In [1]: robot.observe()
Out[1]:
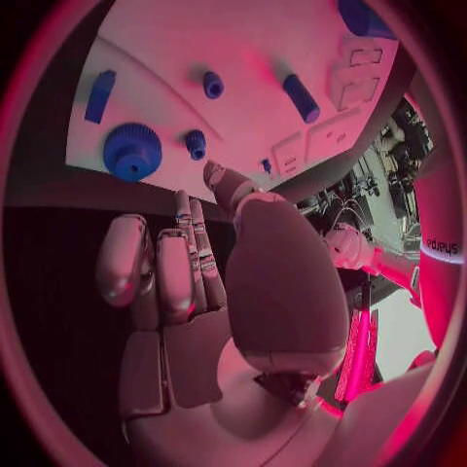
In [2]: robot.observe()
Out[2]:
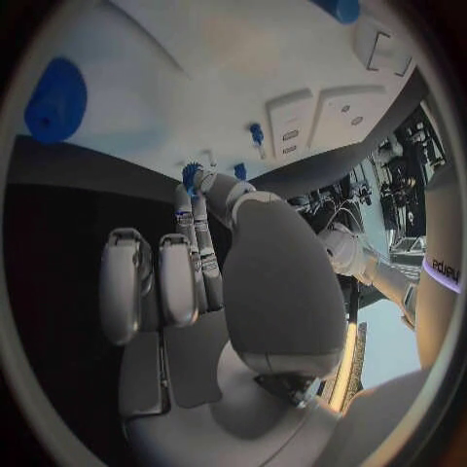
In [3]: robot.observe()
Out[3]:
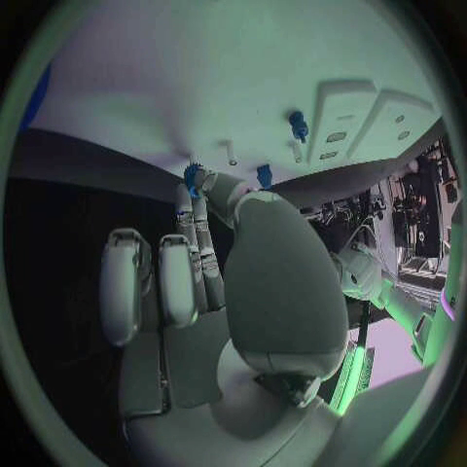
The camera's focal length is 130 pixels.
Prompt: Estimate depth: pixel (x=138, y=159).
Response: It's about 4.2 inches away.

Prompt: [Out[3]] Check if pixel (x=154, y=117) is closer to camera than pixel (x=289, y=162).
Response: yes

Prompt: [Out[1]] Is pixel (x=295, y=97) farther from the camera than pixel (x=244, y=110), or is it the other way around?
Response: Pixel (x=244, y=110) lies farther out.

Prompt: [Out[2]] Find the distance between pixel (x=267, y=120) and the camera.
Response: It's roughly 5.3 inches from the lens.

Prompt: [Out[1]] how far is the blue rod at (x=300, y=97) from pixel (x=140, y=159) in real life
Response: Best guess: 5.8 inches.

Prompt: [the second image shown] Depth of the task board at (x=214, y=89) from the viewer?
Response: The task board at (x=214, y=89) sits about 3.4 inches away.

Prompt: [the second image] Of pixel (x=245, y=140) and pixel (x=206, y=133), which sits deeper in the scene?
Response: Pixel (x=245, y=140), it's more distant.

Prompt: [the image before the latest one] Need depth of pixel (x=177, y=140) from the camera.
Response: Approximately 5.2 inches.

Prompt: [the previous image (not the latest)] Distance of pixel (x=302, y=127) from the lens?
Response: Looks like 5.5 inches.

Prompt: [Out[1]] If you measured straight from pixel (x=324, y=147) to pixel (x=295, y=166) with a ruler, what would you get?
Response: About 2.8 inches.

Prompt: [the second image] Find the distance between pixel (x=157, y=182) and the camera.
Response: Looks like 7.8 inches.

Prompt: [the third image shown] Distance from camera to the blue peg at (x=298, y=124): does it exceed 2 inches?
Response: yes

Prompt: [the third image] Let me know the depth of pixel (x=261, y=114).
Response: Approximately 3.5 inches.

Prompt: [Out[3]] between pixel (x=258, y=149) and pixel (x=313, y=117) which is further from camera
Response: Pixel (x=258, y=149) sits farther back.

